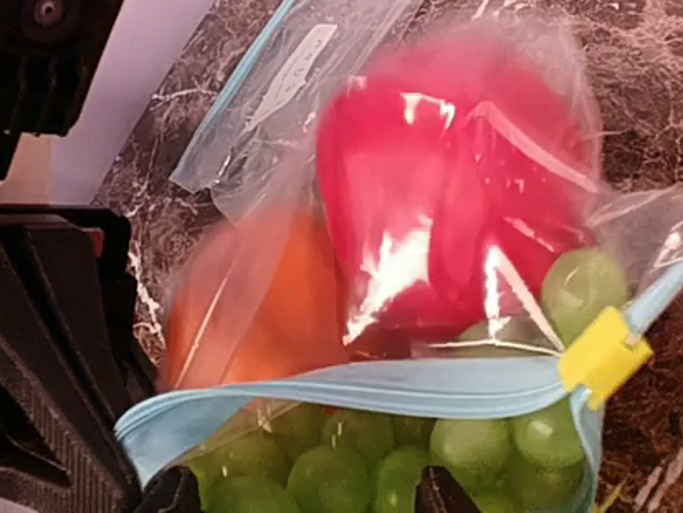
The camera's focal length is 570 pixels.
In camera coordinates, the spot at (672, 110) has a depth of 21.1 cm.
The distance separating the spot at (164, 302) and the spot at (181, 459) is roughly 33.3 cm.
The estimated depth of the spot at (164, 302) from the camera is 41.5 cm.
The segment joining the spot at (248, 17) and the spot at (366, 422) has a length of 50.6 cm.
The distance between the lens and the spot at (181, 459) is 9.9 cm.
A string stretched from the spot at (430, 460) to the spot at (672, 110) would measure 19.0 cm.
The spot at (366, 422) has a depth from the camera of 11.6 cm.
